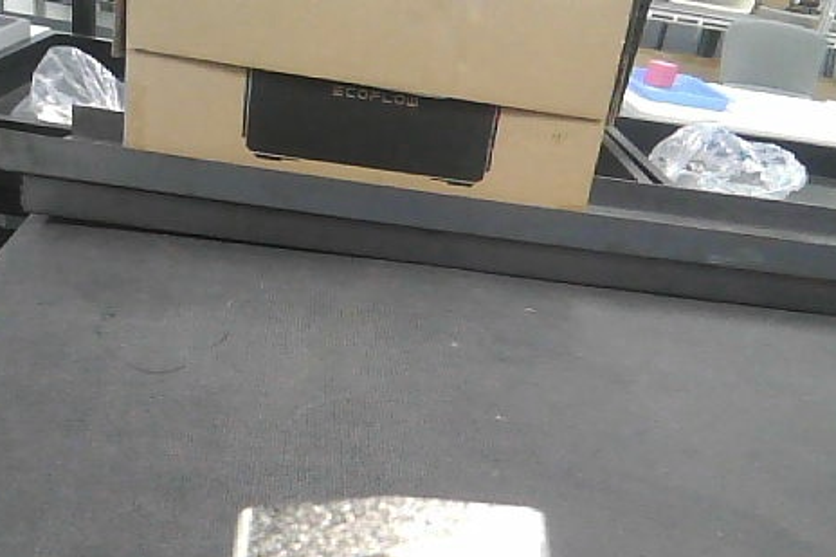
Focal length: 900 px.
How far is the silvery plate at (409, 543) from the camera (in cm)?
13.6
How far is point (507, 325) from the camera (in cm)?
84.9
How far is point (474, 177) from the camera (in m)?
0.937
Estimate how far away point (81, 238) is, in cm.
87.4
